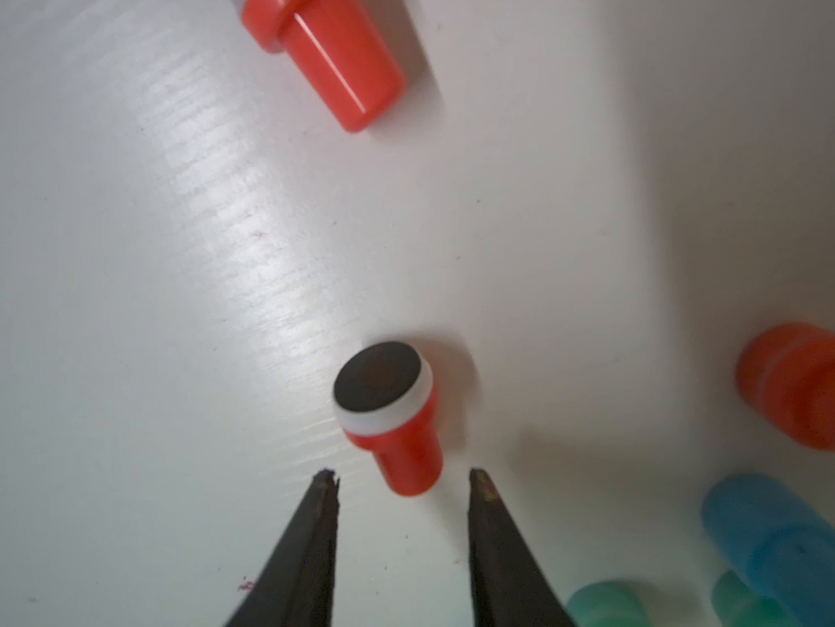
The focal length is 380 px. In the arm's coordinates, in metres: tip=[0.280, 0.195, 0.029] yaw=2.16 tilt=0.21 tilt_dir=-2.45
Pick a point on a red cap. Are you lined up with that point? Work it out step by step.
Red cap: at (300, 10)
Where the gripper would land: (404, 482)
Offset right in the image ~ -0.022 m
Offset up in the image ~ 0.102 m
Image right, in the arm's axes = (cos(yaw), sin(yaw)) = (cos(2.16), sin(2.16)) = (-0.556, 0.831)
Image up, in the arm's axes = (-sin(yaw), cos(yaw)) = (-0.831, -0.556)
Move = offset right * image right + offset up * image up = -0.022 * (-0.556, 0.831) + 0.102 * (-0.831, -0.556) = (-0.073, -0.075) m
Target = tip + move = (0.280, 0.195) + (-0.073, -0.075) = (0.207, 0.120) m
Distance to move = sqrt((-0.073)**2 + (-0.075)**2) = 0.105 m
Lined up (within 0.02 m)? 0.105 >= 0.02, so no
